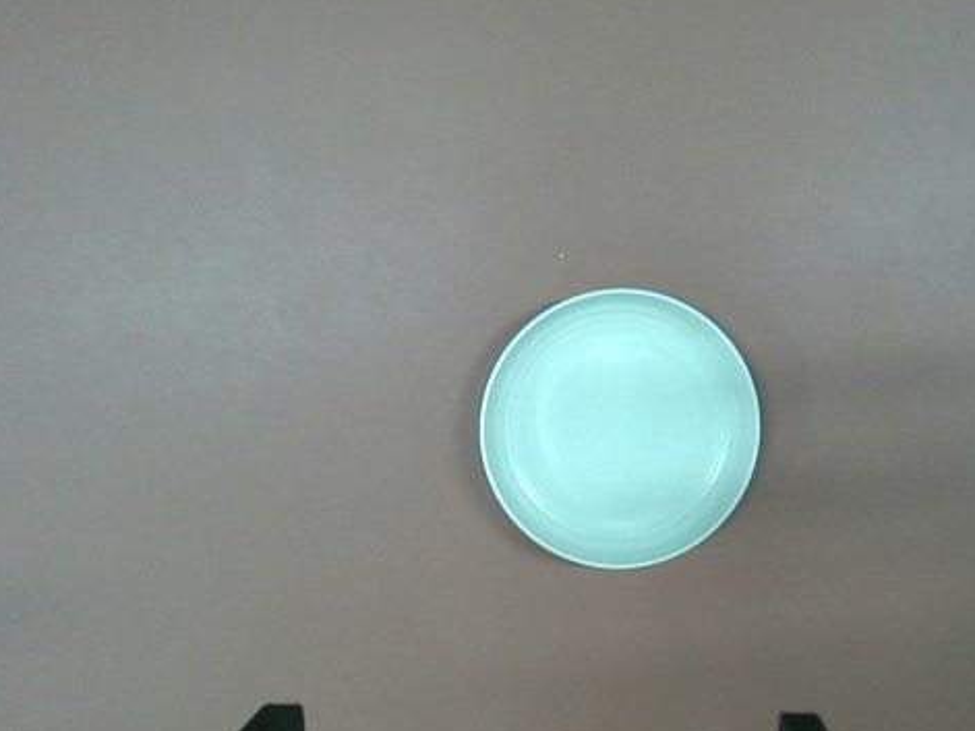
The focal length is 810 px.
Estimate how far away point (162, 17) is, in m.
0.493
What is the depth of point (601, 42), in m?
0.497
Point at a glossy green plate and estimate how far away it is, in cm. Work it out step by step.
Position in the image: (619, 415)
Opposite edges: (619, 290), (619, 568)
Apparent span = 568 - 290 = 278 px
Actual span: about 18.1 cm
Distance from the camera = focal length * actual span / apparent span = 810 * 18.1 / 278 = 52.7 cm
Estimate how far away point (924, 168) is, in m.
0.506
